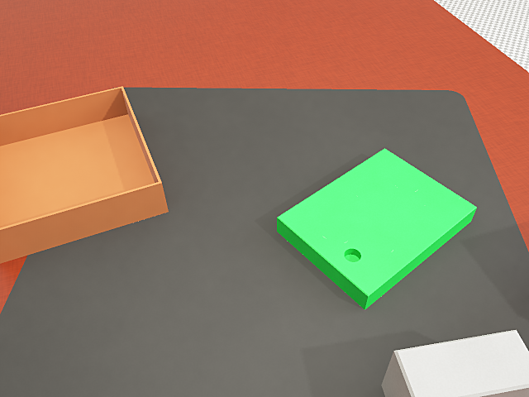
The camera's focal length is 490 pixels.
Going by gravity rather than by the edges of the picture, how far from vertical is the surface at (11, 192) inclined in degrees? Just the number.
90
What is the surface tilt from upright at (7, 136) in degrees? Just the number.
0
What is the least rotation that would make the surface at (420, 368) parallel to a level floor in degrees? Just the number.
0
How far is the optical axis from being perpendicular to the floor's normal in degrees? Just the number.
46
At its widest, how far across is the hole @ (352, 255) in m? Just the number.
0.01
